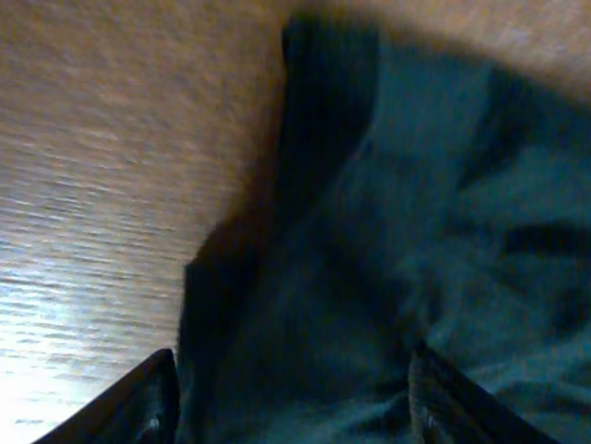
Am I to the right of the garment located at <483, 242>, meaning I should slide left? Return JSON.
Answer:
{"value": false}
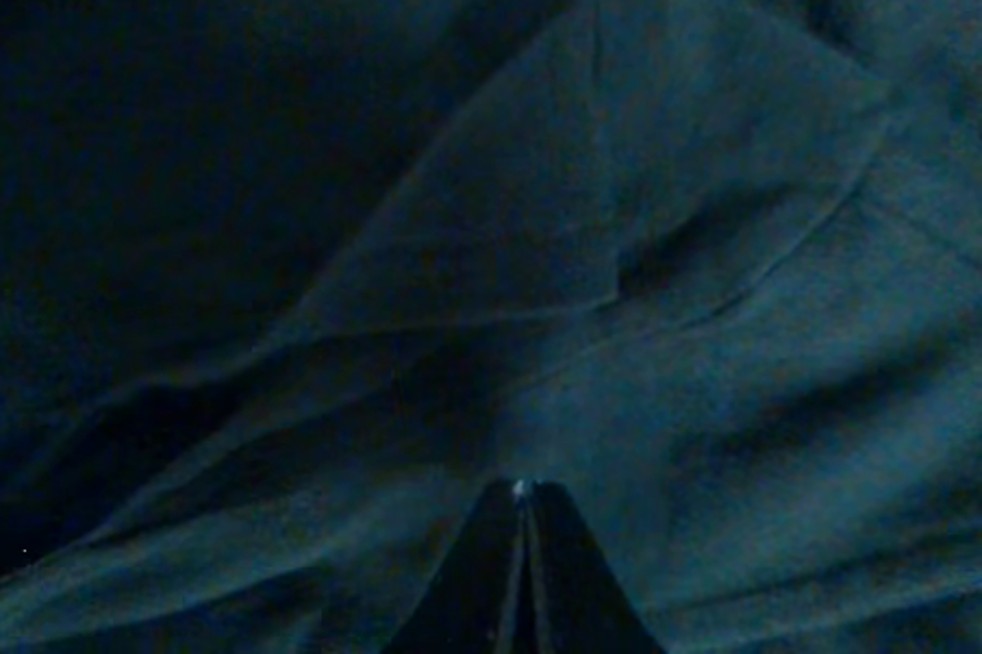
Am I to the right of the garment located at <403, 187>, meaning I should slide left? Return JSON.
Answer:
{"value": true}
